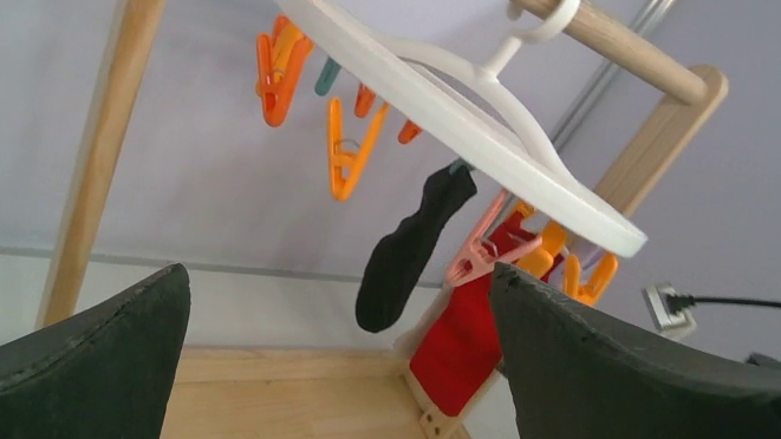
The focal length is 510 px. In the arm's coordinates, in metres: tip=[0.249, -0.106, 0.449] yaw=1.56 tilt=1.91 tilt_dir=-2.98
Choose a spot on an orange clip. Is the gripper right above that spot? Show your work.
Orange clip: at (284, 48)
Spot straight below the gripper: below the picture
Error right in the picture: about -0.043 m
Error up in the picture: about 0.209 m
Picture right, in the arm's axes = (cos(yaw), sin(yaw)) = (cos(1.56), sin(1.56)) = (0.011, 1.000)
Picture up, in the arm's axes = (-sin(yaw), cos(yaw)) = (-1.000, 0.011)
Move = error right * picture right + error up * picture up = -0.043 * (0.011, 1.000) + 0.209 * (-1.000, 0.011) = (-0.209, -0.041) m
Goal = tip + move = (0.249, -0.106) + (-0.209, -0.041) = (0.040, -0.147) m
Length of the move = sqrt((-0.209)^2 + (-0.041)^2) = 0.213 m
Lined up (within 0.02 m)? 0.213 >= 0.02, so no
